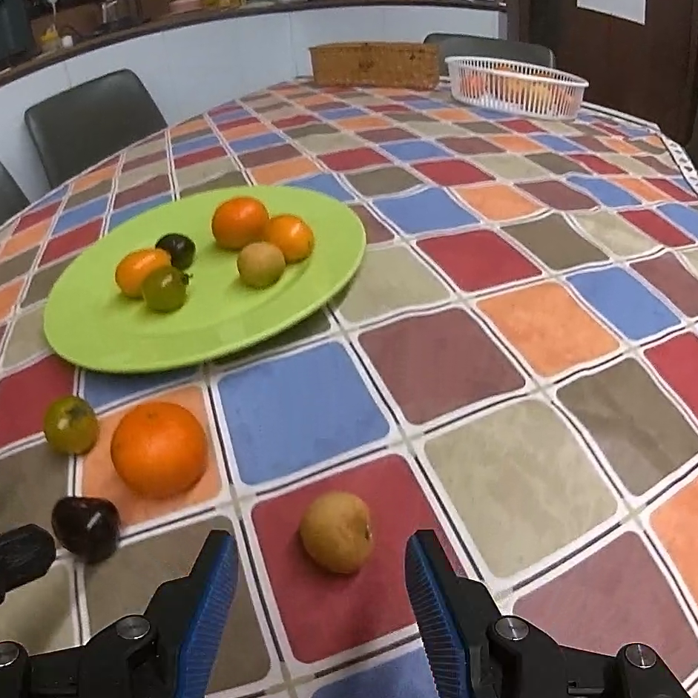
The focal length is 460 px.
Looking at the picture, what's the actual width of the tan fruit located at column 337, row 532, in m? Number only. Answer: 0.025
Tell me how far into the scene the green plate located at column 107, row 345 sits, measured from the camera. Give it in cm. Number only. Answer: 23.5
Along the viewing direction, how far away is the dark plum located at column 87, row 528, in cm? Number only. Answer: 15.7
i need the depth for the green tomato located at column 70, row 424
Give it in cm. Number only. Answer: 19.2
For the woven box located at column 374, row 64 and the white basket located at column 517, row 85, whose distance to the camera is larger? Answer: woven box
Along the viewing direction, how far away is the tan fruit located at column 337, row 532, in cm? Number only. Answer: 14.7
